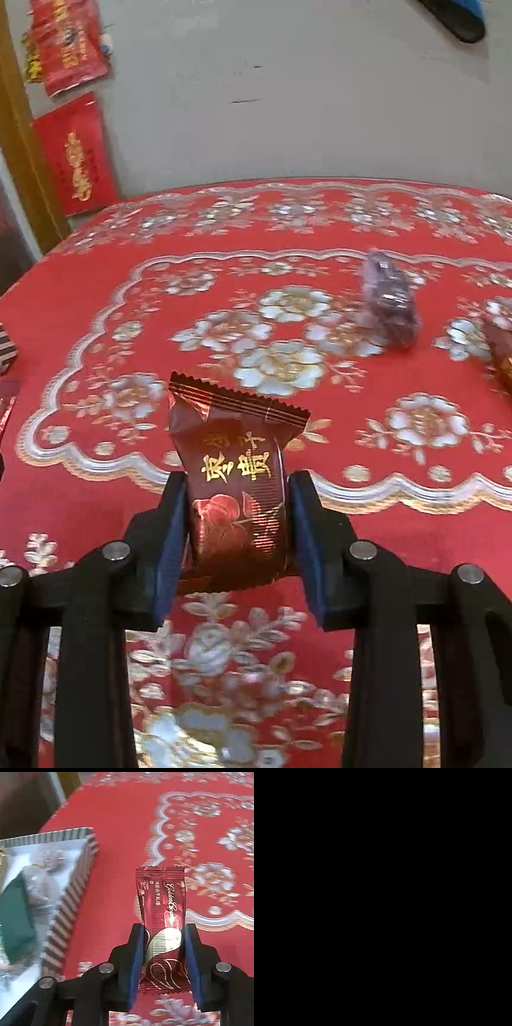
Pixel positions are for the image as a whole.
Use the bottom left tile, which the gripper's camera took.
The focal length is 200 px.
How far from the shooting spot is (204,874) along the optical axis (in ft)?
0.716

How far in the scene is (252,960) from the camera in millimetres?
154

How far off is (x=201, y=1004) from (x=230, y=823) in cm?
28.1

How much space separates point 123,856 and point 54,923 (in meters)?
0.132

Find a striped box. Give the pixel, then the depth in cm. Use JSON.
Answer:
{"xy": [69, 901], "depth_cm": 20.8}

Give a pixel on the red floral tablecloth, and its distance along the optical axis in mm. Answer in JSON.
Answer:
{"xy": [222, 810], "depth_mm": 282}

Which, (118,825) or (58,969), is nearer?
(58,969)

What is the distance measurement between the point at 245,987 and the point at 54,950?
0.539 feet

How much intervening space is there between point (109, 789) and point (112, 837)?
18.1 centimetres

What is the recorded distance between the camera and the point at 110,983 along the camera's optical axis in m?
0.076

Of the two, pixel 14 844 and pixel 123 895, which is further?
pixel 14 844

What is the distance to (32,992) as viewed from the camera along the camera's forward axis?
65 mm

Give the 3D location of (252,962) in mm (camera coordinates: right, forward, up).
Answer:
(112, 153, -63)

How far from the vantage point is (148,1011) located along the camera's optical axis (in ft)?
0.504

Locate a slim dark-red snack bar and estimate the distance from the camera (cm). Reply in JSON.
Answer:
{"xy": [162, 904], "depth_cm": 12.4}

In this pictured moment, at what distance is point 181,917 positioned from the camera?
0.391ft

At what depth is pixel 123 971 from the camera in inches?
3.13

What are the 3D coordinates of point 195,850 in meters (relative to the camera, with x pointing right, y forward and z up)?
(0.088, 0.242, 0.063)

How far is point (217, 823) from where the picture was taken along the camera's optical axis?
26.4cm

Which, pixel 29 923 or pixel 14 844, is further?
pixel 14 844
